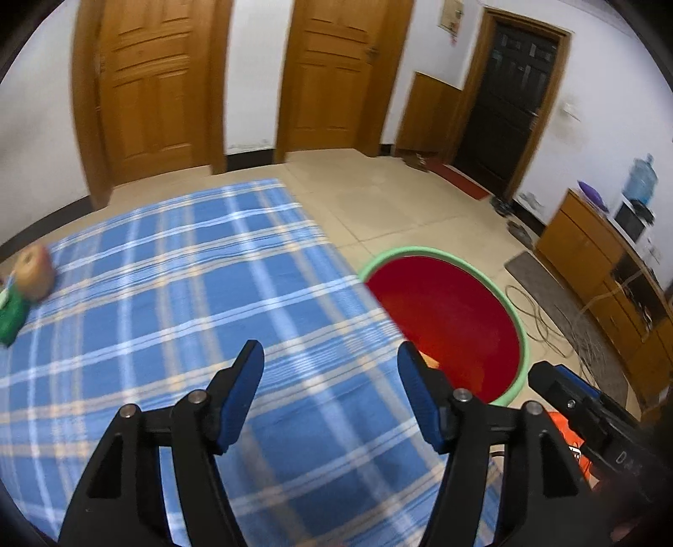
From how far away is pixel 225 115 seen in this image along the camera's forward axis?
126.9cm

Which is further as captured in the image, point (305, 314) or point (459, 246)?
point (459, 246)

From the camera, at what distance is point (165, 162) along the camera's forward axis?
1420mm

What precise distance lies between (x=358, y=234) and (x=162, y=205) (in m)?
1.039

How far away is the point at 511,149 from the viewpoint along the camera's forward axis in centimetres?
183.3

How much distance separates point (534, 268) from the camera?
4.512 ft

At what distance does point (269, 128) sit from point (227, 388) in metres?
1.810

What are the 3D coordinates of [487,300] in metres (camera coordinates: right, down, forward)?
(0.229, 0.033, 0.336)

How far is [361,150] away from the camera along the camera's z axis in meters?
2.186

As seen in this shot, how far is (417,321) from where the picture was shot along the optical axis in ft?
1.464

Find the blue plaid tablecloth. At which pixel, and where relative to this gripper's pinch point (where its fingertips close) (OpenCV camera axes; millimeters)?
[168, 294], offset (-163, -18, 89)

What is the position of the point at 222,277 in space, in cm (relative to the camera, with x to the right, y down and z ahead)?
(-11.3, 0.0, 24.6)

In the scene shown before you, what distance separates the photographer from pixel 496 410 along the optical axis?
0.220 ft

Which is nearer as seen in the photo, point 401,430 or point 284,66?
point 401,430

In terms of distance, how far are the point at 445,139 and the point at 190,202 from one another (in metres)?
2.832

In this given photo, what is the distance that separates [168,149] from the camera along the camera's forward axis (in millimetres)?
1372

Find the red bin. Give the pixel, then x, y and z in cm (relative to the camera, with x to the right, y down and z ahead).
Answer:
(454, 311), at (20.0, 5.5, 39.2)

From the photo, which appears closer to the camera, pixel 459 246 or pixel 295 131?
pixel 459 246

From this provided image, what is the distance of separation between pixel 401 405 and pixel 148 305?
0.249m
